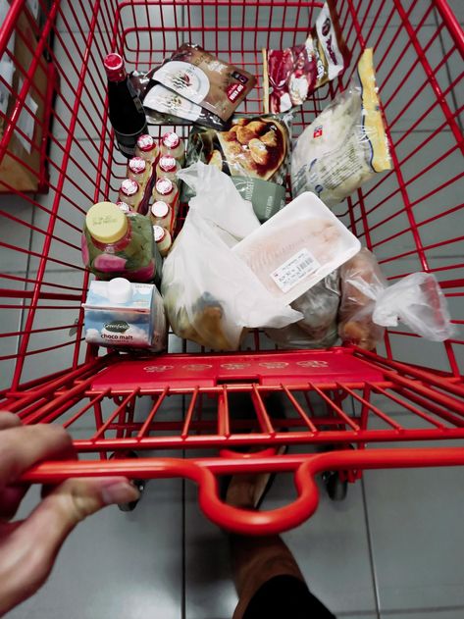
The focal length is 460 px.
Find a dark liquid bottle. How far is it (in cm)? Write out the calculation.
Location: (124, 106)
Endpoints: (113, 54), (132, 156)
Size in pixels = √((132 - 113)² + (156 - 54)²) = 104 px
Physical size ≈ 19.4 cm
Distance from the camera = focal length · physical size / size in pixels = 460 · 19.4 / 104 = 85.8 cm
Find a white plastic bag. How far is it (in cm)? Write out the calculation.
Location: (215, 268)
Endpoints: (203, 164), (227, 348)
Size in pixels = √((227 - 203)² + (348 - 164)²) = 186 px
Physical size ≈ 28.8 cm
Distance from the camera = focal length · physical size / size in pixels = 460 · 28.8 / 186 = 71.2 cm
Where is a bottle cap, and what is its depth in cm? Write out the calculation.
Location: (106, 223)
Endpoints: (90, 208), (122, 236)
Size in pixels = √((122 - 90)² + (236 - 208)²) = 43 px
Physical size ≈ 5.4 cm
Distance from the camera = focal length · physical size / size in pixels = 460 · 5.4 / 43 = 57.8 cm
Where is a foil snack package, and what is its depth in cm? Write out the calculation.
Location: (205, 79)
Endpoints: (163, 63), (245, 96)
Size in pixels = √((245 - 163)² + (96 - 63)²) = 88 px
Physical size ≈ 17.7 cm
Distance from the camera = focal length · physical size / size in pixels = 460 · 17.7 / 88 = 92.5 cm
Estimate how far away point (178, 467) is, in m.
0.39
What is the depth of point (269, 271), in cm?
71.3
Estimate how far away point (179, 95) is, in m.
0.91
